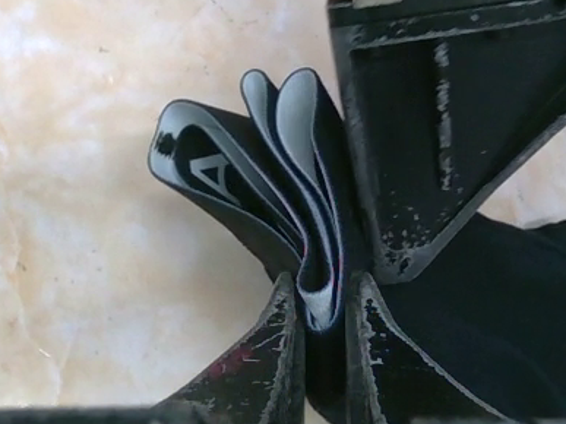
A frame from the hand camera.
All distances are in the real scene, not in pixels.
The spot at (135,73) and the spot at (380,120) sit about four inches from each other.
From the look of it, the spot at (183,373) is eight inches from the camera.
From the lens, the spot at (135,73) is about nine inches away.
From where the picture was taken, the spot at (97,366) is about seven inches away.
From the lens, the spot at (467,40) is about six inches away.
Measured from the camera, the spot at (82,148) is eight inches away.
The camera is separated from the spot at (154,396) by seven inches.
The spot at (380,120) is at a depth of six inches.
